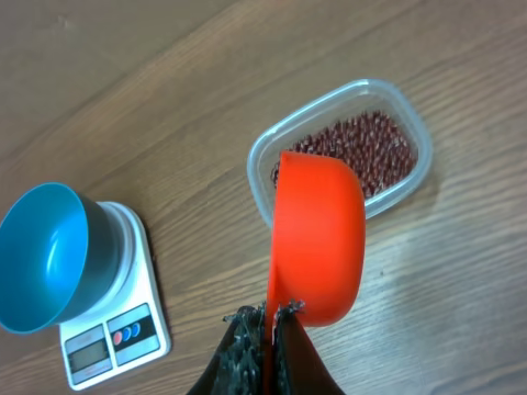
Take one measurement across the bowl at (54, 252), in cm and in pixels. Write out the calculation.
Real size ≈ 16.4 cm
Edge pixels: (10, 330), (88, 199)
Apparent size = √((88 - 10)² + (330 - 199)²) = 152 px
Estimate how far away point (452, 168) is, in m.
0.342
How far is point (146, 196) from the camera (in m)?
0.488
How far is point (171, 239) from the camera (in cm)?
45.2
